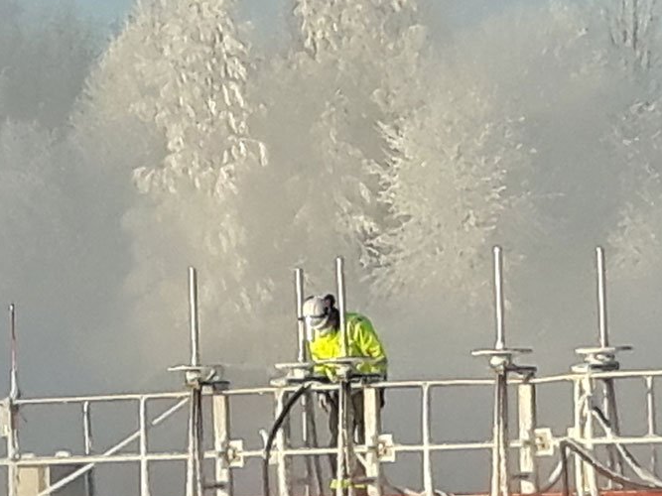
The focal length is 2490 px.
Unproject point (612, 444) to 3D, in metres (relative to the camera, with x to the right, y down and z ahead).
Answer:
(2.71, 1.89, 24.05)

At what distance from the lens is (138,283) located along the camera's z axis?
7511 centimetres

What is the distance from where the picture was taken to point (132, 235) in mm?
75335

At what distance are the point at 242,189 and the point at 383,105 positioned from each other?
15.2 ft

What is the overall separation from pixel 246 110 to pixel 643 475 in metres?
46.2

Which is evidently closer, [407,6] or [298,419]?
[298,419]

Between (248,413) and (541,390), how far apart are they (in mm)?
9365

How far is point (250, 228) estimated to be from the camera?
70155mm

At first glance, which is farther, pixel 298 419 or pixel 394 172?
pixel 394 172

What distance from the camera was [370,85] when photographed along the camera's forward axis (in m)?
70.5

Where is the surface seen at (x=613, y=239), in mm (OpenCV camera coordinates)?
(8511, -256, 75185)

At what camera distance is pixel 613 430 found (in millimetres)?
24849

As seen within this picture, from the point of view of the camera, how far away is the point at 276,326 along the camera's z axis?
2764 inches

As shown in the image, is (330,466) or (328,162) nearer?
(330,466)

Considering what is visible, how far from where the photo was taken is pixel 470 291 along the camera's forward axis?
69.5 meters

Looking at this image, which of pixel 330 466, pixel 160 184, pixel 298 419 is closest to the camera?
pixel 330 466

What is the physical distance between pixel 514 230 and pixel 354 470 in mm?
45127

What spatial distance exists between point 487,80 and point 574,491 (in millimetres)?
45164

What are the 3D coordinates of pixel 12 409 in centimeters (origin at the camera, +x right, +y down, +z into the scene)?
(-355, 180, 2776)

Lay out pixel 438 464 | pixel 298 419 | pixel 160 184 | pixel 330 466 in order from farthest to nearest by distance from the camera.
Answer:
1. pixel 160 184
2. pixel 438 464
3. pixel 298 419
4. pixel 330 466

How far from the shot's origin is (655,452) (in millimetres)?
25786

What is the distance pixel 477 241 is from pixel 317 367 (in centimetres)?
4415

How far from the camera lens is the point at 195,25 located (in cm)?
7118
